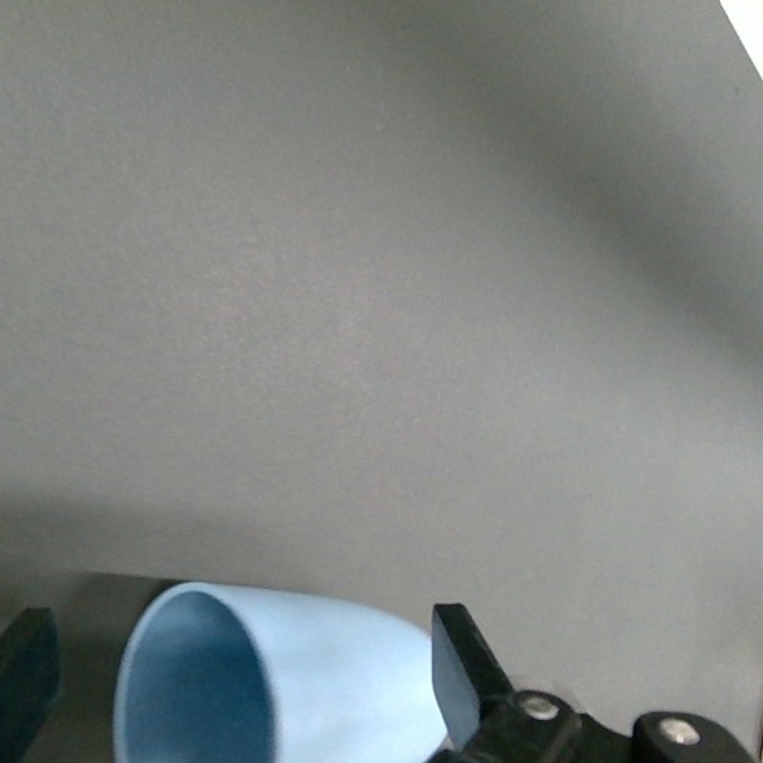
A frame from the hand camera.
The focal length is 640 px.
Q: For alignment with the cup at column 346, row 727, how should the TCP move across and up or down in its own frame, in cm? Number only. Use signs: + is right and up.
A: 2.7, -3.2
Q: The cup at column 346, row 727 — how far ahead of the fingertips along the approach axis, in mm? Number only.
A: 16
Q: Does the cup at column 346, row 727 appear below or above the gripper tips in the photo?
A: below
